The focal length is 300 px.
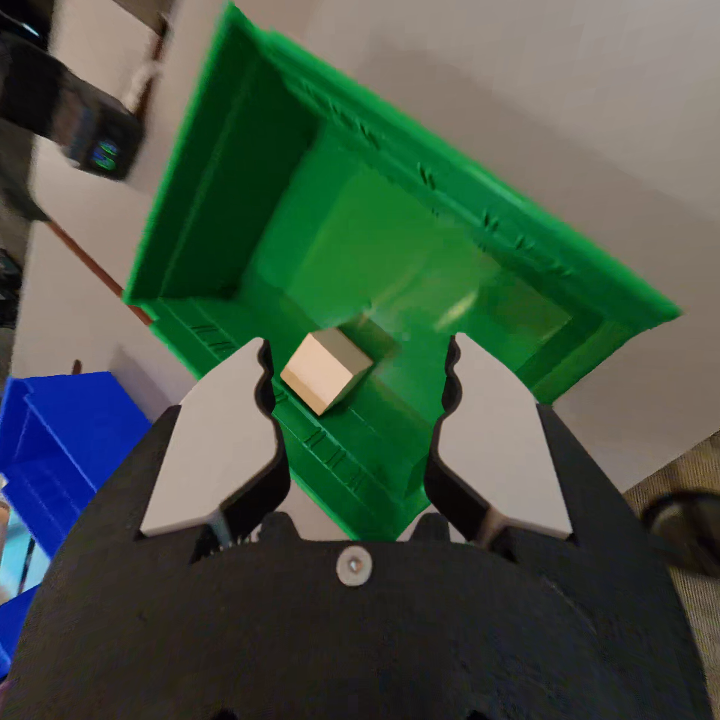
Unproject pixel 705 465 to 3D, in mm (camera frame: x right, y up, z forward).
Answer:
(920, -282, 805)

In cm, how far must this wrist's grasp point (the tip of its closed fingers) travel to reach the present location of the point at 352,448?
14.7

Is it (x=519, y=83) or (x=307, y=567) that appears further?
(x=519, y=83)

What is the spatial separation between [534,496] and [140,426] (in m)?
0.497

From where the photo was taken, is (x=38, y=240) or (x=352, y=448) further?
(x=38, y=240)

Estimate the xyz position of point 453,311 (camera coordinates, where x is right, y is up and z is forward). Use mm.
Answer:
(77, 40, 249)

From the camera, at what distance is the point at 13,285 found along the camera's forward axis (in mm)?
1676

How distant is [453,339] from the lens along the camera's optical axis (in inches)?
4.68

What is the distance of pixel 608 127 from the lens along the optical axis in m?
0.196

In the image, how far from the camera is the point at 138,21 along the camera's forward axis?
12.39 inches

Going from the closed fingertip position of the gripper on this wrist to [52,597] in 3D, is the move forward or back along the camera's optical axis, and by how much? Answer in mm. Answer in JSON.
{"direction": "back", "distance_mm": 94}

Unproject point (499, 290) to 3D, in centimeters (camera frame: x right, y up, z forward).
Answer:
(10.8, 5.3, 23.3)

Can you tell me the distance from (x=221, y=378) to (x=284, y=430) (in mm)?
147

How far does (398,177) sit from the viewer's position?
8.87 inches

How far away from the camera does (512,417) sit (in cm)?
8.3

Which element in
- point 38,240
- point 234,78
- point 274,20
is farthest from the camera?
point 38,240

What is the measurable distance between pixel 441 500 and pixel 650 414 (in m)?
0.234

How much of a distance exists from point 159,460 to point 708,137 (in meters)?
0.318

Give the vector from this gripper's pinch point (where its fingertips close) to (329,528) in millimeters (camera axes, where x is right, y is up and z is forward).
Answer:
(-34, -204, 205)

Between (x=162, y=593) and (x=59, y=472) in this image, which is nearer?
(x=162, y=593)

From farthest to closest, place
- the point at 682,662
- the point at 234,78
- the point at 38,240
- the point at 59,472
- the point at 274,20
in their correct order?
1. the point at 59,472
2. the point at 38,240
3. the point at 274,20
4. the point at 234,78
5. the point at 682,662

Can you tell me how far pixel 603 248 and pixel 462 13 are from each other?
0.634 feet

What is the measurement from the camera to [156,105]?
0.325 metres

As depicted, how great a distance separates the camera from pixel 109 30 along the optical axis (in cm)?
33.0

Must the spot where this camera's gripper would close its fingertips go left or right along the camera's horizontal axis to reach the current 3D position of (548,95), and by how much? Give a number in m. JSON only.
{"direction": "right", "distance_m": 0.128}

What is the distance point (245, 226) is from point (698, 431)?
38.6 centimetres

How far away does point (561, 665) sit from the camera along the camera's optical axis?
0.130ft
